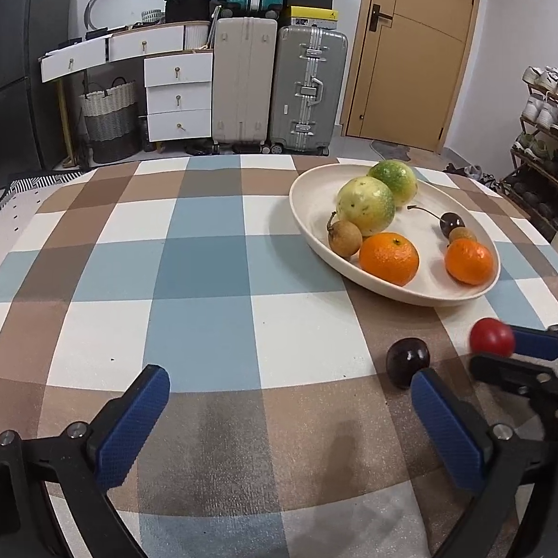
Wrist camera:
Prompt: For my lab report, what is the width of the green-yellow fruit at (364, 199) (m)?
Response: approx. 0.053 meters

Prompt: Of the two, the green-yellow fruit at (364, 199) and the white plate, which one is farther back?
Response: the white plate

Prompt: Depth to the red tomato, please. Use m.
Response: approx. 0.155 meters

